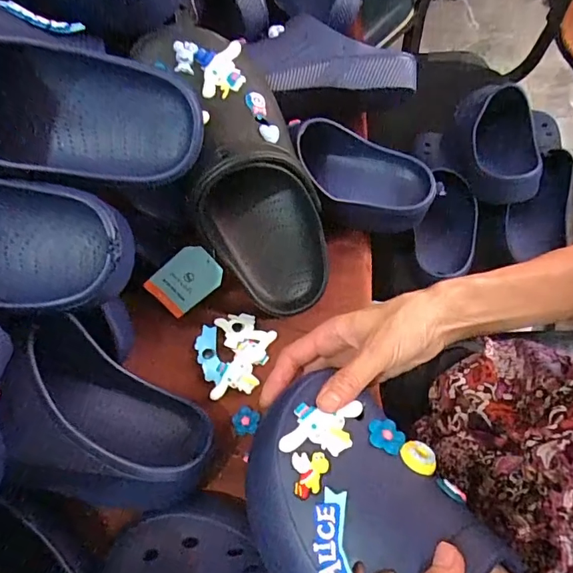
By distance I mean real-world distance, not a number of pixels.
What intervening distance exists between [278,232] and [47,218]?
20.1 centimetres

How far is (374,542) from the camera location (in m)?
0.28

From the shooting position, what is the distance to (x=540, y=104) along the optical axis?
59.51 inches

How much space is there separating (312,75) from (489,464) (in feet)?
1.41

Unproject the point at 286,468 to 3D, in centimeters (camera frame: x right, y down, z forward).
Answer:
(0.0, 11.8, 30.7)

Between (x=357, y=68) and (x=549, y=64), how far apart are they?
3.932ft

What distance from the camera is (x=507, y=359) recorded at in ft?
1.77

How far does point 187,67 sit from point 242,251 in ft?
0.55

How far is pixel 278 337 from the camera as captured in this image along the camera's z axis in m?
0.47

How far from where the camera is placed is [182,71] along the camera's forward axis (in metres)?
0.40

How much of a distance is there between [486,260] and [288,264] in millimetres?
411

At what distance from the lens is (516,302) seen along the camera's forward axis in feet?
1.17

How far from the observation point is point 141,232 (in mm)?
451

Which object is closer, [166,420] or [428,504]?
[428,504]

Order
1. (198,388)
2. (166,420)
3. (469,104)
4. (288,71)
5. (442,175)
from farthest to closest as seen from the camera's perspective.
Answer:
(469,104)
(442,175)
(288,71)
(198,388)
(166,420)

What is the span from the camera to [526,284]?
35.6 centimetres

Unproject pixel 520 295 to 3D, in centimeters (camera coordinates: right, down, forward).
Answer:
(17.6, 0.7, 35.6)

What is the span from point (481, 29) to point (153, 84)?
162.0 cm

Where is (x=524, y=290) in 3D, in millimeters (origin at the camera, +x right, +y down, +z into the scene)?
(179, 3, 356)

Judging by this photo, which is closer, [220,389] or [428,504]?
[428,504]

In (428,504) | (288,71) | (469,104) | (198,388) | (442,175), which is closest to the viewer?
(428,504)

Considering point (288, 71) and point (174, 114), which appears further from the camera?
point (288, 71)

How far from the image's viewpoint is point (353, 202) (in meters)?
0.49
